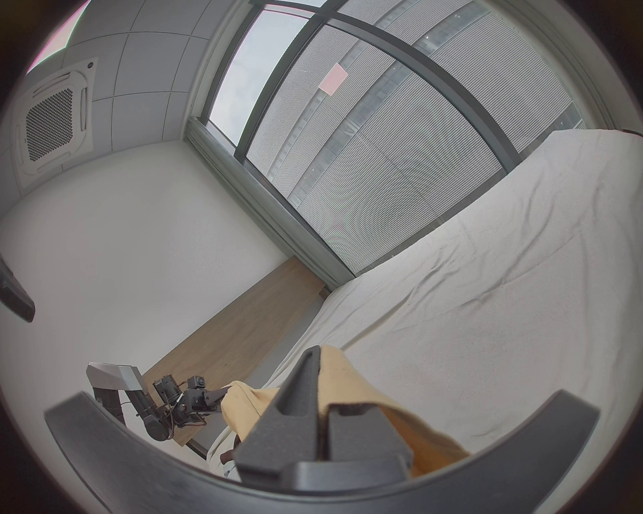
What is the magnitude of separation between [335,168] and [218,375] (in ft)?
4.923

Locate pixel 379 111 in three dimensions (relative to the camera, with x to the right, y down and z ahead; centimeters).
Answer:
(37.1, -91.9, 86.0)

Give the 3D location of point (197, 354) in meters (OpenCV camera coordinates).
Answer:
(-0.672, 0.527, 0.742)

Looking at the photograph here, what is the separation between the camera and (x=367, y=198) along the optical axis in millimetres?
1162

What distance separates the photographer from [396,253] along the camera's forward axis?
3.988ft

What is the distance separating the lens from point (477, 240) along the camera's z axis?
484 mm

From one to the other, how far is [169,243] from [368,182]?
1465 millimetres

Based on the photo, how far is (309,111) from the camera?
104.7 cm

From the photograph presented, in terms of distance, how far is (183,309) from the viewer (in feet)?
2.814

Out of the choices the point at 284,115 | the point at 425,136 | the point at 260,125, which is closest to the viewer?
the point at 425,136

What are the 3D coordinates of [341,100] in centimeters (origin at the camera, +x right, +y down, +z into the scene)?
(14.2, -106.0, 91.8)

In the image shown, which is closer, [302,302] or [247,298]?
[247,298]

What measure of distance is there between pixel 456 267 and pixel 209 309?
1.284 metres

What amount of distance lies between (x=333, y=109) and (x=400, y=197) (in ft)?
2.513

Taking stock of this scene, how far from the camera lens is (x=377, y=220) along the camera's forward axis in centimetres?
119.6

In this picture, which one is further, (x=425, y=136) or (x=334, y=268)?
(x=334, y=268)

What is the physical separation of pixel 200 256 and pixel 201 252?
0.033 meters

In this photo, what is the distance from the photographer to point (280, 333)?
1076mm

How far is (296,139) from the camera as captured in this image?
3.924ft

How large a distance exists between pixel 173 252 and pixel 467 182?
1.958 metres

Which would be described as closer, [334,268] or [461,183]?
[461,183]

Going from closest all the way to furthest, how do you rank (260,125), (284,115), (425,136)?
(425,136) → (284,115) → (260,125)

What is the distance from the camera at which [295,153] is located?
1.258 metres
